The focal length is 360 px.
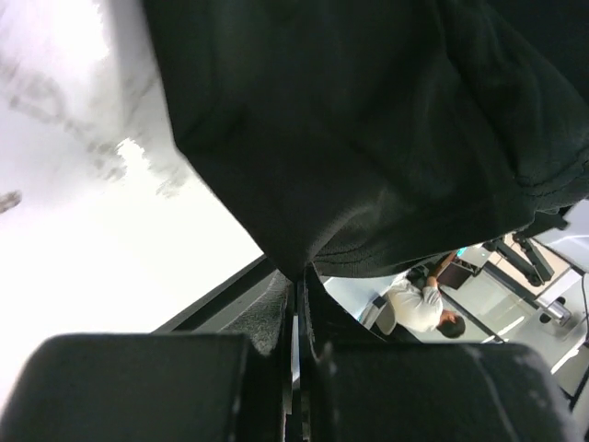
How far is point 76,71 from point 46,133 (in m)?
0.022

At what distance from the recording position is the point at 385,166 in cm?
16.0

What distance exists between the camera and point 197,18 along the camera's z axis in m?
0.115

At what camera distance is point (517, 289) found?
3857mm

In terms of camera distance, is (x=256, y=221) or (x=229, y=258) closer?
(x=256, y=221)

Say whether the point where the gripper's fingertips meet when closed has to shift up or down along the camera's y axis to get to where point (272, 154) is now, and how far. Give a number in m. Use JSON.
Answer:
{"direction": "up", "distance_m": 0.046}

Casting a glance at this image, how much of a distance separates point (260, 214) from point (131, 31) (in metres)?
0.072

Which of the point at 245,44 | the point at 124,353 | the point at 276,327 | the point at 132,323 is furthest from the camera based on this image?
the point at 132,323

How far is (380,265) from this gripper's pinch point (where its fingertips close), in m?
0.052

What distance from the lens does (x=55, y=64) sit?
100 mm

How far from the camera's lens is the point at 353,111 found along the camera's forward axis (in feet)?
0.520

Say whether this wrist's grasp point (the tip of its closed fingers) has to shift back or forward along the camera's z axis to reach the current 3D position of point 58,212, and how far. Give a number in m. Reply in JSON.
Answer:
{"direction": "back", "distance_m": 0.019}

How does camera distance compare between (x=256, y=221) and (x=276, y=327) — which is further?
(x=256, y=221)

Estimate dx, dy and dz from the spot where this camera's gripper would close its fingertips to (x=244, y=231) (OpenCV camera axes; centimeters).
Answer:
(-3.4, -1.3, 8.7)

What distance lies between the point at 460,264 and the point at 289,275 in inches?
153.63

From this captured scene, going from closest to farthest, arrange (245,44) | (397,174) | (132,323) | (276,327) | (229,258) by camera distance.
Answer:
(276,327) → (245,44) → (397,174) → (132,323) → (229,258)

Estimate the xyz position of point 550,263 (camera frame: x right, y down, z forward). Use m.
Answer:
(0.932, 0.153, 1.327)

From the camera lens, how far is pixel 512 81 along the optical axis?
16.0 cm

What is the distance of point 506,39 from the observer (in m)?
0.161

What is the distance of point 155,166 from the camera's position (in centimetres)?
14.9

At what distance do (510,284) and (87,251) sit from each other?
14.704 feet

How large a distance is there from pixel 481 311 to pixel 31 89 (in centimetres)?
436.7

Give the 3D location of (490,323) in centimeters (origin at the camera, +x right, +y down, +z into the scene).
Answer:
(200.6, 105.9, 375.6)

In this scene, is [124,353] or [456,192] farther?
[456,192]

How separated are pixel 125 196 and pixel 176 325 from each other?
0.440 ft

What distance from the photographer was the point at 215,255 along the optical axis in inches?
9.02

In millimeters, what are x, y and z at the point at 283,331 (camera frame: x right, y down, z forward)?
(-4, 24, 80)
